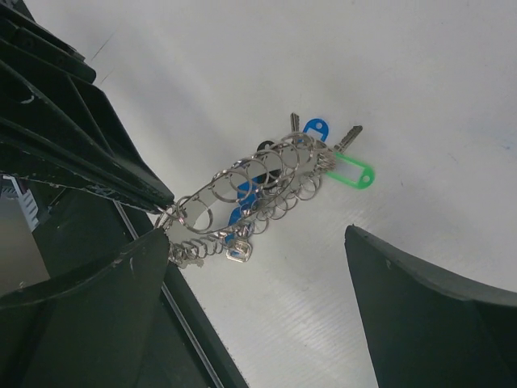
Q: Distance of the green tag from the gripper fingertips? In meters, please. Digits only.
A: 0.162
